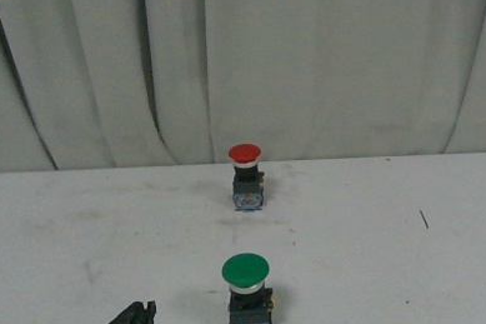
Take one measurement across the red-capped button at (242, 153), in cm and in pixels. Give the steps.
Physical span ~ 3.7 cm
Edges: (229, 153), (260, 153)
Apparent span = 260 - 229 = 31 px
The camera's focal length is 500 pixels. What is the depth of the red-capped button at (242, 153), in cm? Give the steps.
Distance from the camera = focal length * physical span / apparent span = 500 * 3.7 / 31 = 59.7 cm
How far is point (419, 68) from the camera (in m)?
0.632
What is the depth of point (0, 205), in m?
0.641
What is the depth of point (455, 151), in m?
0.723
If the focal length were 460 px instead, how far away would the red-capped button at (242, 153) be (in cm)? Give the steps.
Distance from the camera = focal length * physical span / apparent span = 460 * 3.7 / 31 = 54.9 cm
